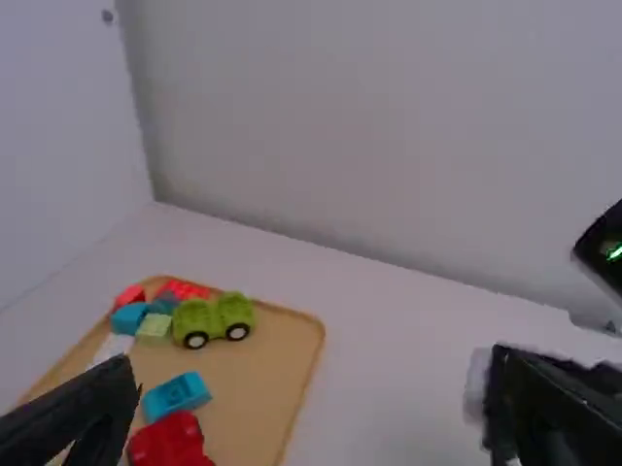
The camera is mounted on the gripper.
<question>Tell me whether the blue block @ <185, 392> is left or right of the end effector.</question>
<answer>left</answer>
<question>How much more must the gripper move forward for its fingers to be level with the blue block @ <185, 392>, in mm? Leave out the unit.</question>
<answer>205</answer>
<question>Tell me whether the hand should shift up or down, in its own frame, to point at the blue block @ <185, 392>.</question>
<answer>down</answer>
